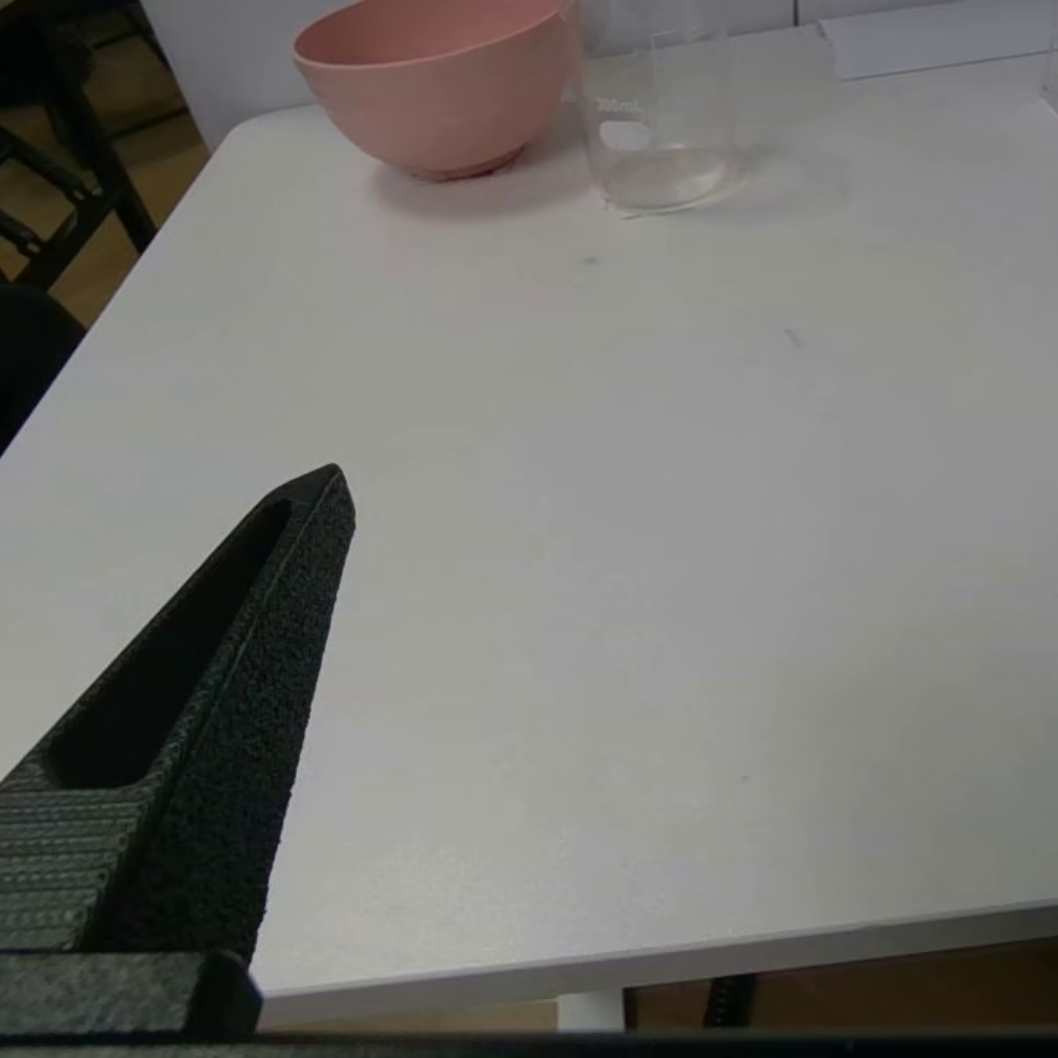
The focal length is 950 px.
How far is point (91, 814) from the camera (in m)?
0.071
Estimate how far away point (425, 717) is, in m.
0.265
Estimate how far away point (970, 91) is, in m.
0.491
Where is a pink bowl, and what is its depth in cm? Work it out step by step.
Position in the image: (434, 75)
Edge pixels: (312, 90), (563, 90)
Span in the image = 563 - 312 = 251 px
Real span ~ 12.6 cm
Distance = focal length * real span / span in the image = 950 * 12.6 / 251 = 47.7 cm
